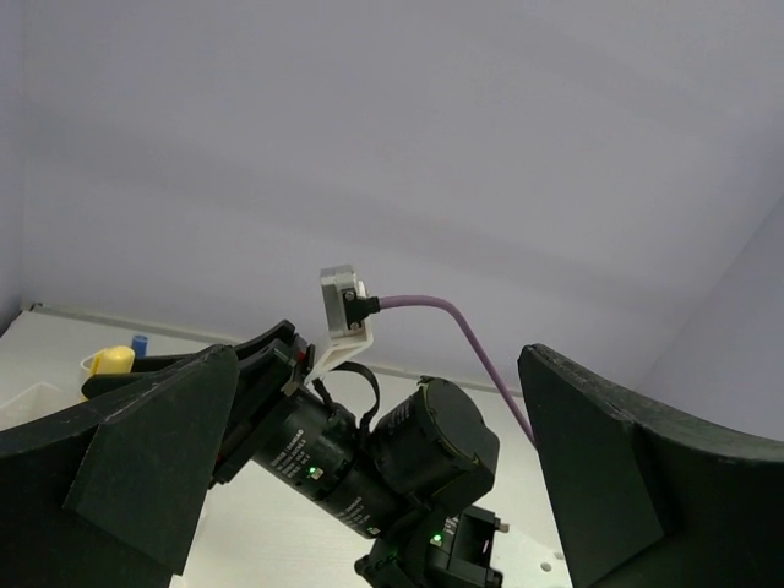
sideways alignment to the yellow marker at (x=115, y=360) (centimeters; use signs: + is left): +16
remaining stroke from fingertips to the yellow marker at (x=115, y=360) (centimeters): 7
